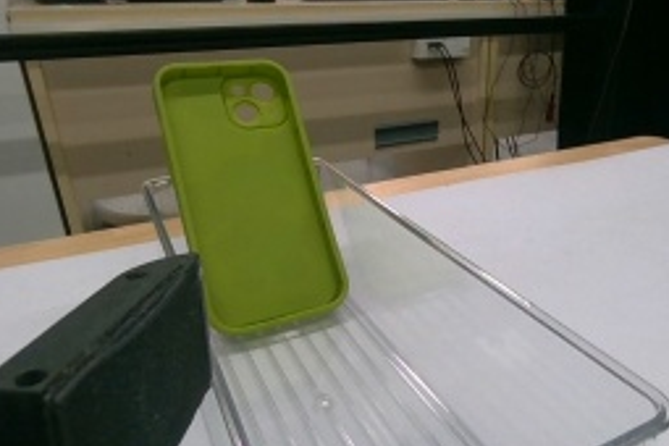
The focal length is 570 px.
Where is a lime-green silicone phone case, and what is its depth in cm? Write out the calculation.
Location: (258, 226)
Edges: (212, 64), (285, 322)
Size in pixels = √((285 - 212)² + (322 - 64)²) = 268 px
Real size ≈ 15.1 cm
Depth = focal length × real size / size in pixels = 570 × 15.1 / 268 = 32.1 cm
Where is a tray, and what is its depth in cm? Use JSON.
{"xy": [439, 431], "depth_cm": 23.1}
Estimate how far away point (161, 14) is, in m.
1.300
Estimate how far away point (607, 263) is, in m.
0.376
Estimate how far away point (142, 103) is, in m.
1.346
